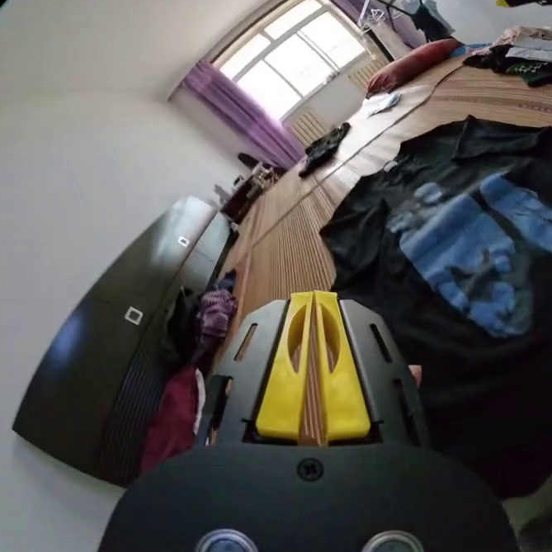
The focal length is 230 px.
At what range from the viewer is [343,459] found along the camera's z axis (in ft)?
0.143

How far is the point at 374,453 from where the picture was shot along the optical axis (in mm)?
43

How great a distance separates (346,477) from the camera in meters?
0.039

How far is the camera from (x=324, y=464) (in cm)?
4.3
